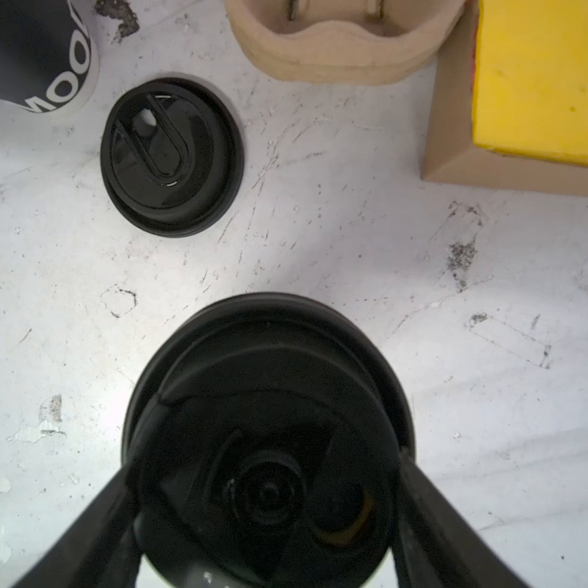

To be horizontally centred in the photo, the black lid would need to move right.
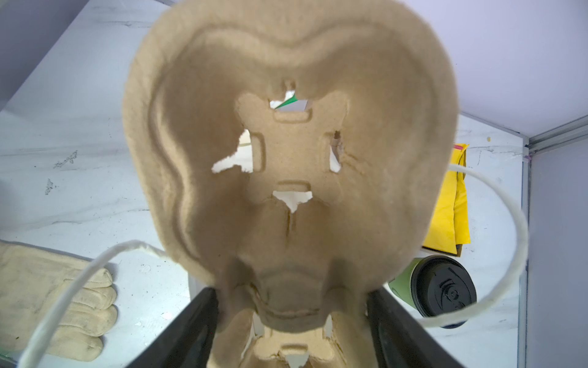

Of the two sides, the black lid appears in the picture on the right.
